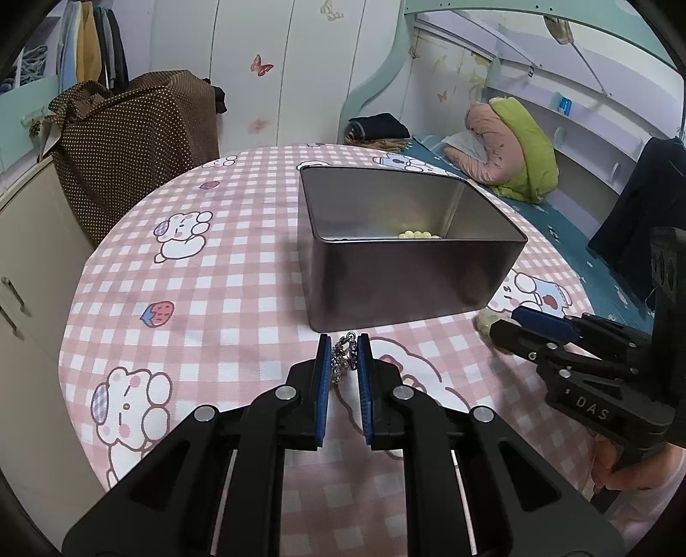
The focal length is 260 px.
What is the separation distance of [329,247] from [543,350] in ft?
0.43

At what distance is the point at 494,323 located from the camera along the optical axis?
15.6 centimetres

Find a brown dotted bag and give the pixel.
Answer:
(129, 142)

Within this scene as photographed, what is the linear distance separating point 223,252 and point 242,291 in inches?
1.96

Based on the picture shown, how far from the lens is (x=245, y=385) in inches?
4.95

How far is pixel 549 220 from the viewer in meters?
1.12

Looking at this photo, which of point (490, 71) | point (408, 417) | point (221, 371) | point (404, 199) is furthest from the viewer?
point (490, 71)

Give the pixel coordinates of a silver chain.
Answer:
[343, 362]

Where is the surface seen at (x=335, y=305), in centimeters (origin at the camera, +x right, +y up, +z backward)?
(-0.4, -1.6, -13.9)

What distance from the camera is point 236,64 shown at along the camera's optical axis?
0.94 meters

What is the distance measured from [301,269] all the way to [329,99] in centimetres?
147.9

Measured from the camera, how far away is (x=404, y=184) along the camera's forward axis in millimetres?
197

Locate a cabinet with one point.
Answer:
[26, 257]

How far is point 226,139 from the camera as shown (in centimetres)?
122.0

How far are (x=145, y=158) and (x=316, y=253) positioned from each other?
73.0 cm

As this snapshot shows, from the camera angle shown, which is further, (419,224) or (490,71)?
(490,71)

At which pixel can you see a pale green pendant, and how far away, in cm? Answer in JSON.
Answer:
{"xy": [487, 321], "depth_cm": 16.9}

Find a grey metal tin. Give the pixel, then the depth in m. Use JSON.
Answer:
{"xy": [407, 283], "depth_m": 0.138}

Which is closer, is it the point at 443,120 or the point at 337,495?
the point at 337,495

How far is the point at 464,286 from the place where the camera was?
15.4cm

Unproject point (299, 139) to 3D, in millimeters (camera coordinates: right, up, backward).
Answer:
(-256, 804, -1393)

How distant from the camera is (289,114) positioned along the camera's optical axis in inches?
49.59
